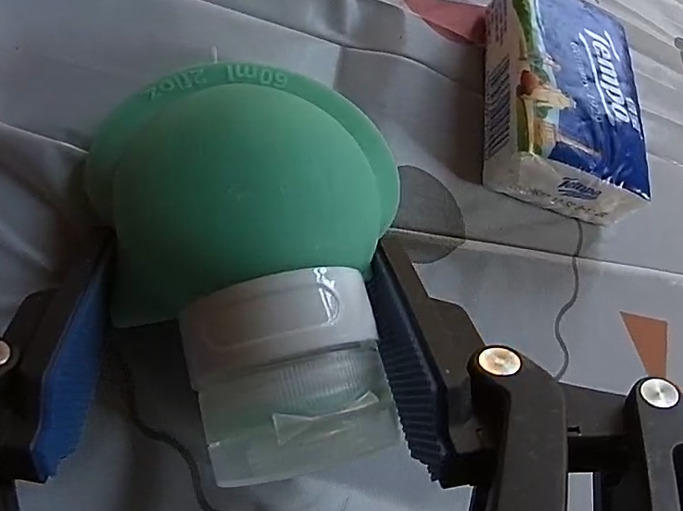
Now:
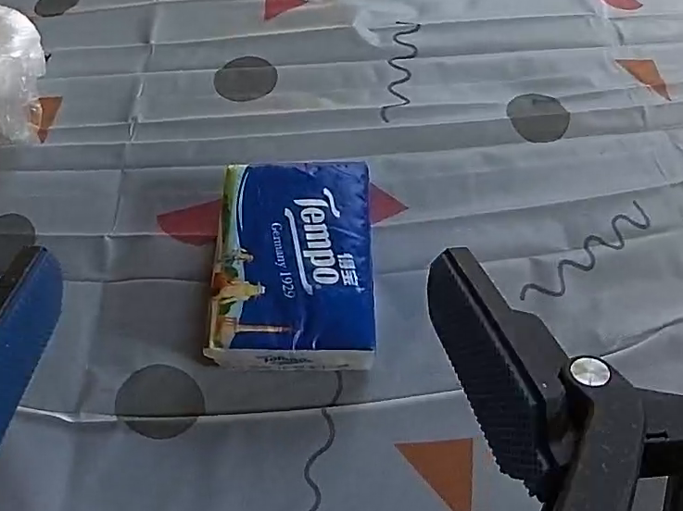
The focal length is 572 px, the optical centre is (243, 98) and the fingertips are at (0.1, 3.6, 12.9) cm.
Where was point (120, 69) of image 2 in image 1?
out of view
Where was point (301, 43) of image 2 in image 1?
out of view
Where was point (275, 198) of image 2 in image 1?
[565, 19]
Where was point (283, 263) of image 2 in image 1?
[587, 85]
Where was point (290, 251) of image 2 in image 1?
[590, 75]
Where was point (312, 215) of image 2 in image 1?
[601, 49]
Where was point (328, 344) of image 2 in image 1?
[625, 182]
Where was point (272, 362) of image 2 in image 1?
[564, 189]
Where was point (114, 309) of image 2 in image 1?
[364, 81]
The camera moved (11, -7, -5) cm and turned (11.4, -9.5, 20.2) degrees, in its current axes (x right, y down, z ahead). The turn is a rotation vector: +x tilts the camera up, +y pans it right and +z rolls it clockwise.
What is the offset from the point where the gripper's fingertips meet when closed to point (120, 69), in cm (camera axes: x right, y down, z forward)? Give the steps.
Same point in image 1: out of view, so can't triangulate
Estimated depth ≈ 29.6 cm
Right of the camera = (x - centre x) × depth / focal length = (120 - 243) × 29.6 / 572 = -6.4 cm
Down from the camera = (y - centre y) × depth / focal length = (69 - 98) × 29.6 / 572 = -1.5 cm
From the fingertips = (right, down, depth) - fingertips = (-6.4, -1.5, 29.6) - (0.1, 3.6, 12.9) = (-6.5, -5.1, 16.7) cm
Would closing now pinch that exact spot? no
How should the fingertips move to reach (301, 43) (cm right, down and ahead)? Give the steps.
Same point in image 1: out of view, so can't triangulate
Estimated depth ≈ 29.2 cm
Right of the camera = (x - centre x) × depth / focal length = (301 - 243) × 29.2 / 572 = 3.0 cm
Down from the camera = (y - centre y) × depth / focal length = (43 - 98) × 29.2 / 572 = -2.8 cm
From the fingertips = (right, down, depth) - fingertips = (3.0, -2.8, 29.2) - (0.1, 3.6, 12.9) = (2.9, -6.4, 16.3) cm
Would closing now pinch that exact spot? no
